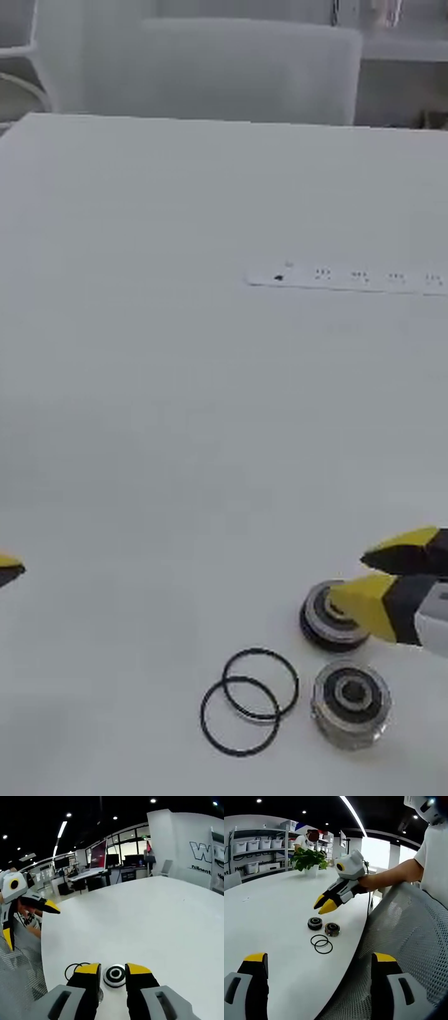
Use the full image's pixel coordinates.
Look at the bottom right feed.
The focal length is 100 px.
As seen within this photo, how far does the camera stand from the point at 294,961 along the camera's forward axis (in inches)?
6.91

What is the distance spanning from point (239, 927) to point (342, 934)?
1.122 ft

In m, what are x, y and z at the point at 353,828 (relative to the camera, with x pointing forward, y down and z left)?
(3.808, -4.076, -1.056)

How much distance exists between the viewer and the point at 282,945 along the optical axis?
205mm

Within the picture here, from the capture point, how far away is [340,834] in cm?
171.6

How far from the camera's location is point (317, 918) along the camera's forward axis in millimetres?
293

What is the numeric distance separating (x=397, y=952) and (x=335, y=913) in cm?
26.3

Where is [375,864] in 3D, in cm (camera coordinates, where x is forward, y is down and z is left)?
(508.5, -254.0, -238.1)

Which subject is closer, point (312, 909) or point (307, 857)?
point (312, 909)

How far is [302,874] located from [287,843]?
1830 millimetres

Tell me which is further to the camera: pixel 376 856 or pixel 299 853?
pixel 376 856

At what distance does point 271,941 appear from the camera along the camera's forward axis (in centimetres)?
20.5

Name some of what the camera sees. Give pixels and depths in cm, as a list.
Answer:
- potted plant [309,859]: 80.2 cm

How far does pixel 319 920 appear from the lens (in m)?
0.289

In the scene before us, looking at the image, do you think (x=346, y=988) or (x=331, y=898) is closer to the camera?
(x=346, y=988)

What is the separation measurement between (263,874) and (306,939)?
2.840 meters

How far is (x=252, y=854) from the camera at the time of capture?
1.527 metres

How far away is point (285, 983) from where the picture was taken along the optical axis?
0.125m
